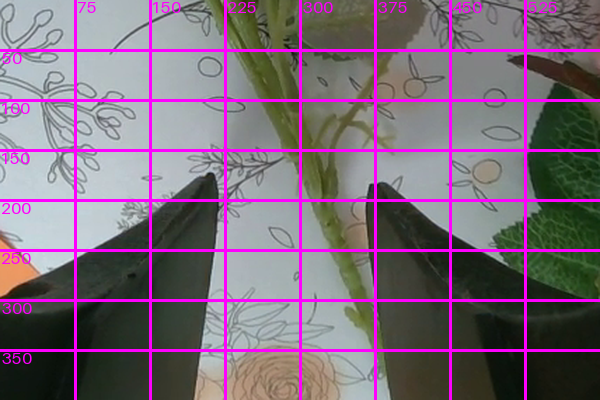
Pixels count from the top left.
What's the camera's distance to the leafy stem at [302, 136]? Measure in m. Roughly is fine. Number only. 0.15
